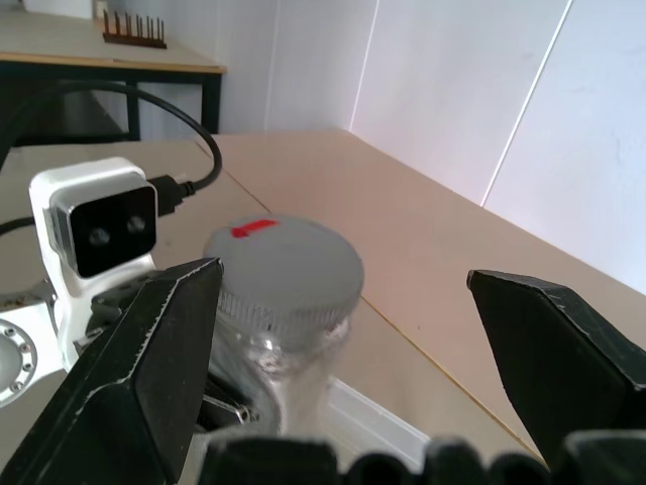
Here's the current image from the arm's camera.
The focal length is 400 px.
Checking: how far is pixel (405, 132) from my camera right now?
Answer:
about 81.8 cm
Checking: how far is pixel (511, 240) from my camera right now?
Answer:
about 64.2 cm
Checking: how far is pixel (123, 189) from my camera right now?
Answer:
about 16.7 cm
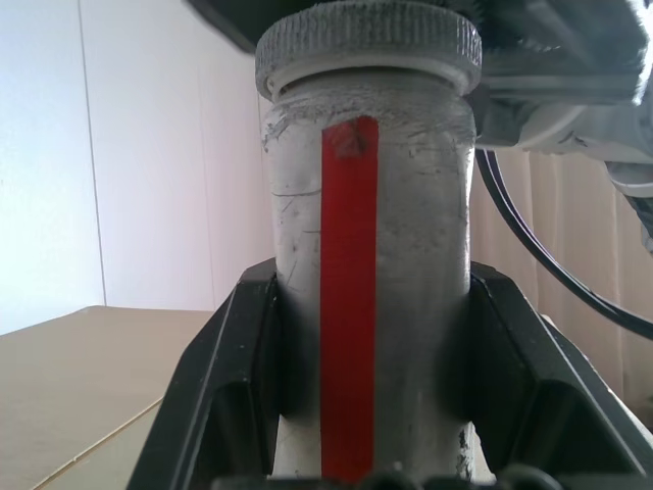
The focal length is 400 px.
Checking: how far is the lid at (367, 46) from my camera right now?
Answer:
about 6.1 cm
Checking: how far is pixel (464, 317) from my camera right now?
Answer:
about 7.4 cm
Checking: how far is the jar at (367, 306) from my camera right now?
Answer:
about 6.7 cm
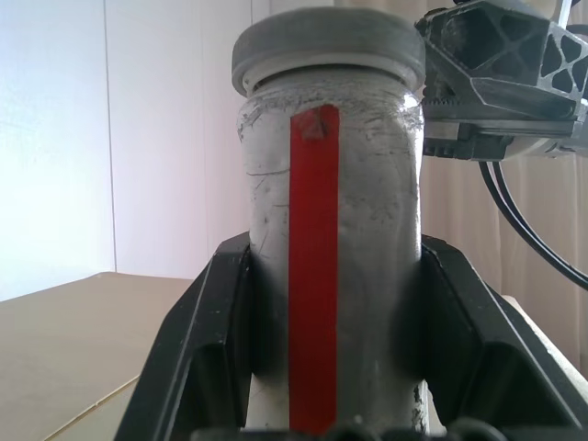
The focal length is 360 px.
Checking: how far is pixel (351, 105) from my camera right now?
Answer:
about 6.6 cm
Checking: how far is pixel (249, 84) from my camera right now?
Answer:
about 7.6 cm
Checking: how far is pixel (321, 119) from my camera right now?
Answer:
about 6.6 cm
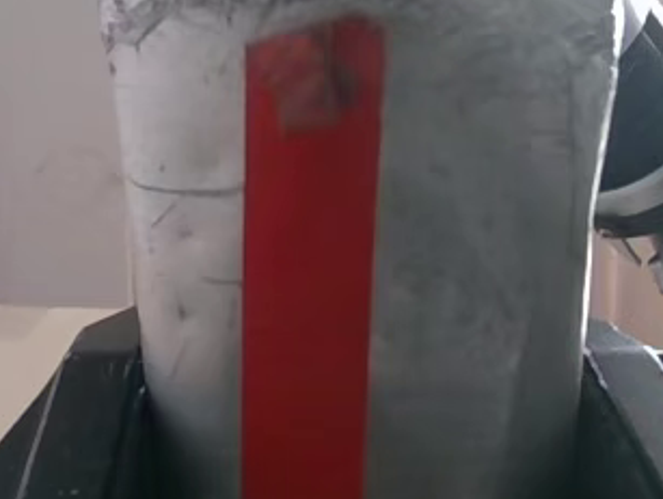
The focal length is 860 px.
Checking: how far is pixel (480, 201) from my camera right now?
Answer:
about 6.3 cm
Checking: how far is the jar at (350, 340) from my camera right now?
Answer:
about 6.2 cm
Checking: how far is pixel (553, 221) from my camera right now?
Answer:
about 6.6 cm
